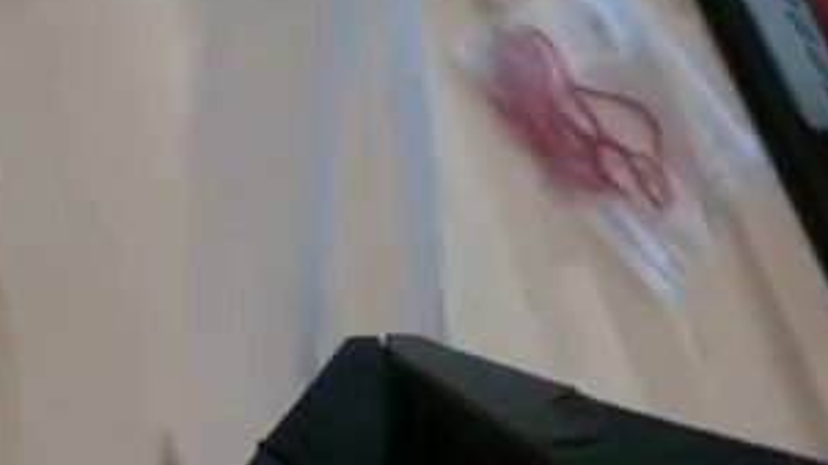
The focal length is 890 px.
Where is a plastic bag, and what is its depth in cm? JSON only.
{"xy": [639, 144], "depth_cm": 47.4}
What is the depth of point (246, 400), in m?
0.321
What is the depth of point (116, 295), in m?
0.314
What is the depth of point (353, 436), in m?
0.075
